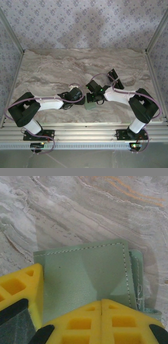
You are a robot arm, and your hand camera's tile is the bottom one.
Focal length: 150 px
Question: Q: lateral offset of the card holder at (x=87, y=273) from the end effector's fingertips.
Answer: 9mm to the left or so.

Question: Along the viewing direction, how far away is the card holder at (x=87, y=273)?
Answer: Roughly 102mm.

